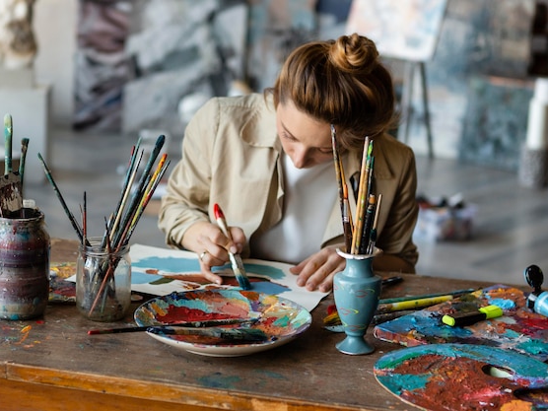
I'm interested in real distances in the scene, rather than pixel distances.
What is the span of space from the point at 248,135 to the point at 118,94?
5.17m

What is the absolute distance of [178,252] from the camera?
1.95 meters

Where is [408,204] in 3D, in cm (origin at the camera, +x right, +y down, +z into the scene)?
(33, 0, 209)

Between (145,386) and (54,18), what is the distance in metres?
6.34

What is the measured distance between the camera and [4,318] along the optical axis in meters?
1.47

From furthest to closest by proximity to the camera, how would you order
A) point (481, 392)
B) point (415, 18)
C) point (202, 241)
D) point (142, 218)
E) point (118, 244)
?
point (415, 18) > point (142, 218) > point (202, 241) > point (118, 244) > point (481, 392)

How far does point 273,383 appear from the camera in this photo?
128 cm

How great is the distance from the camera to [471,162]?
6820 mm

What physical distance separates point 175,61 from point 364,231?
19.0ft

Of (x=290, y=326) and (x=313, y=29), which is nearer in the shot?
(x=290, y=326)

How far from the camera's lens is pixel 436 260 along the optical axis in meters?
4.34

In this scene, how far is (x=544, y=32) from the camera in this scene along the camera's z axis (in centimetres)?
712

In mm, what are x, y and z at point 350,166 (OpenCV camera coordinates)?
(182, -94, 2019)

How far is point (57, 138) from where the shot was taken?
6.80 metres

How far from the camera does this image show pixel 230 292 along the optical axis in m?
1.63

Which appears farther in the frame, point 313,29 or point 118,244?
point 313,29

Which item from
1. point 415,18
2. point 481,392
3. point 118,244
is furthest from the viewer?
point 415,18

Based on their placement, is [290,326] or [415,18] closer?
[290,326]

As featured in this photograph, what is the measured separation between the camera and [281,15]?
6997 millimetres

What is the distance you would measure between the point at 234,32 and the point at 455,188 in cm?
231

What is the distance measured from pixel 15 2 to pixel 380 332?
440 centimetres

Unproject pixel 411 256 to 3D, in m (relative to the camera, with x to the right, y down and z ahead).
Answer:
(0.34, 0.13, 2.11)

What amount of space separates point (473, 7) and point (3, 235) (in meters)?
5.85
